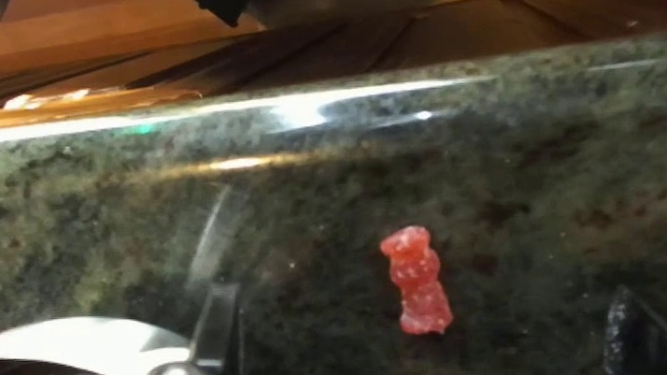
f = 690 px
distance the red gummy bear at [418, 281] to point [111, 290] (centimetres): 9.3
est. distance point [176, 320] to point [340, 192] (centimetres): 6.6
range point [645, 131] to point [152, 316] (centimetres): 14.3
nearer to lens (point [645, 131] / point [152, 316]): point [645, 131]
the red gummy bear at [418, 281] distance to camera (centimetres): 18.0
point [437, 168] ↔ point [381, 248] distance (centimetres): 2.5
sensor-to-point [381, 248] distance (centimetres): 18.1
